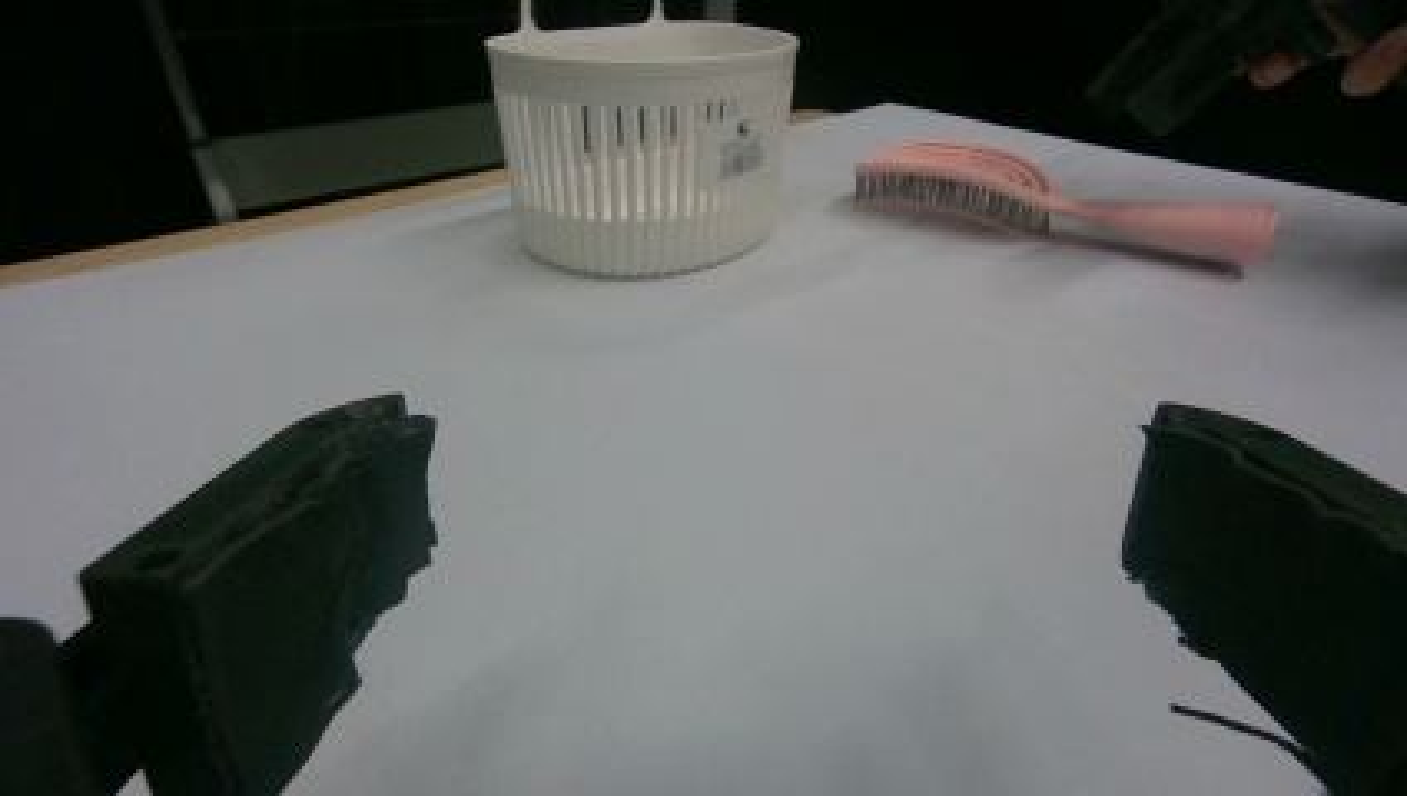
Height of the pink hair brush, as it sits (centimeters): 3
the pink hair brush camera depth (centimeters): 41
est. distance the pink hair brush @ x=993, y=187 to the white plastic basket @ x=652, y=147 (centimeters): 21
